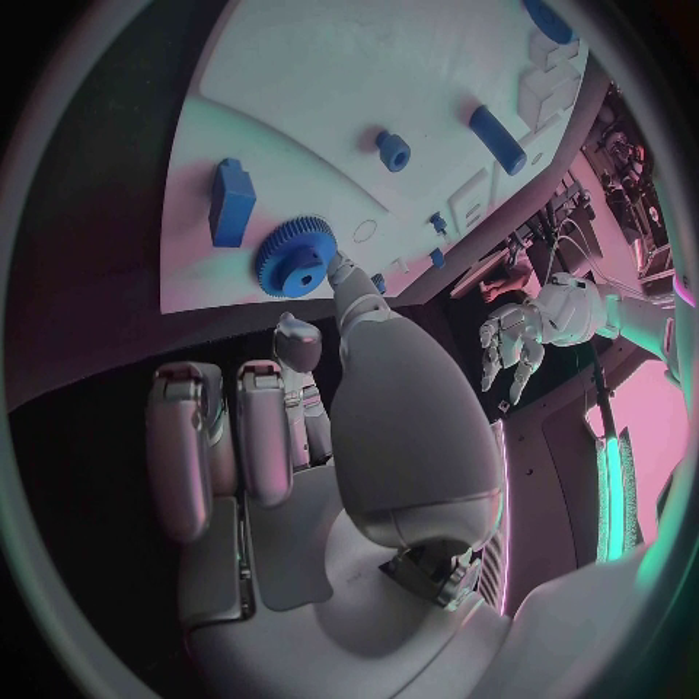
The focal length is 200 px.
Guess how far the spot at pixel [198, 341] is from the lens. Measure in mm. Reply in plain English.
The spot at pixel [198, 341] lies at roughly 153 mm from the camera.
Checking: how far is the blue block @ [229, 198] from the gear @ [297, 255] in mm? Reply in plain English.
The distance of the blue block @ [229, 198] from the gear @ [297, 255] is about 62 mm.
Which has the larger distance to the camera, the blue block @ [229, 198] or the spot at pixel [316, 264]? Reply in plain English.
Comparing the blue block @ [229, 198] with the spot at pixel [316, 264], the object at greater depth is the spot at pixel [316, 264].
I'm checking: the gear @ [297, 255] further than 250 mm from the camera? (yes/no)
no
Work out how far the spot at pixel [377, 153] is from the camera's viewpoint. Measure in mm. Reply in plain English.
From the viewpoint of this photo, the spot at pixel [377, 153] is 80 mm away.
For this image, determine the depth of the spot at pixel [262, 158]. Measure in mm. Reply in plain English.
The distance from the camera to the spot at pixel [262, 158] is 67 mm.
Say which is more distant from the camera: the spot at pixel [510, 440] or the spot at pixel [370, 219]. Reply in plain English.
Comparing the spot at pixel [370, 219] and the spot at pixel [510, 440], the more distant object is the spot at pixel [510, 440].
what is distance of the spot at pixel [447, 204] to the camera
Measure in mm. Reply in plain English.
Along the camera's viewing axis, the spot at pixel [447, 204] is 177 mm out.
